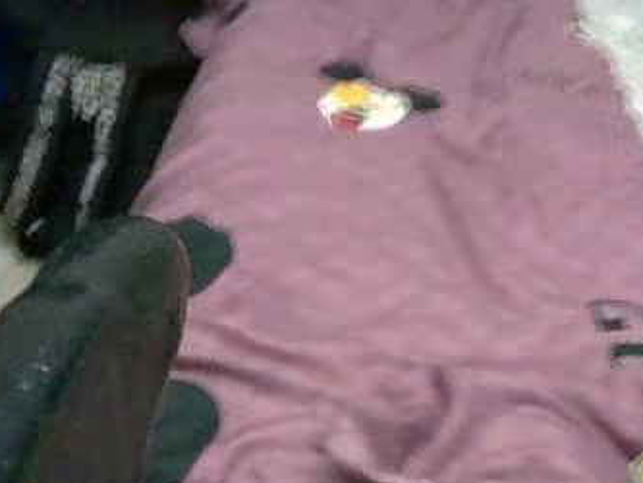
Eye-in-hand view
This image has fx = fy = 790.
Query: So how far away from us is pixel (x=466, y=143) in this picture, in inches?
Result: ~26 in
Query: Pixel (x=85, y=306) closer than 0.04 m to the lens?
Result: no
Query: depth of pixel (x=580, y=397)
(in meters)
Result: ~0.37 m
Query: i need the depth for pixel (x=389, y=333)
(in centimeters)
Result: ~45 cm
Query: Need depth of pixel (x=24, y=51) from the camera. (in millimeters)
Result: ~1023 mm
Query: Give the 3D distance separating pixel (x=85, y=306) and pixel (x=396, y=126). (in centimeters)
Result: ~62 cm
